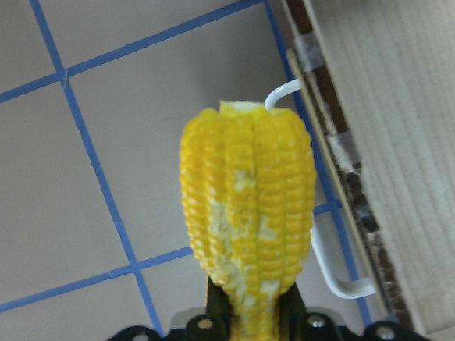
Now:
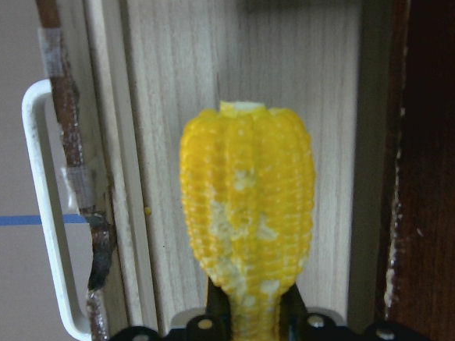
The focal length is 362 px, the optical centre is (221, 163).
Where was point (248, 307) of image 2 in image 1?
moved
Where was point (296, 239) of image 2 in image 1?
moved
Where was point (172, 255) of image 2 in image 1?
[396, 211]
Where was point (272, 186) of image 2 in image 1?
moved
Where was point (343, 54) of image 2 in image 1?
out of view
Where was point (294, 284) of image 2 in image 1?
on the gripper
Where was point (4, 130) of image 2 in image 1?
hidden
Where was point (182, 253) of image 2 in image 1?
[404, 206]
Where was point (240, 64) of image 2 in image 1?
[414, 28]
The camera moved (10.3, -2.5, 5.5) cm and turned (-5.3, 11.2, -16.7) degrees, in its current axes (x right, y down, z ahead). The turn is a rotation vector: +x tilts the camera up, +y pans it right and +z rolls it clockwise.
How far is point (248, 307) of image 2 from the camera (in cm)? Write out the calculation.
Match in image 1: it moved, so can't triangulate
Depth by eye: about 13.0 cm
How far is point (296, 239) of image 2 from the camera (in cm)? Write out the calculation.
Match in image 1: it moved, so can't triangulate
Depth by eye: about 12.7 cm
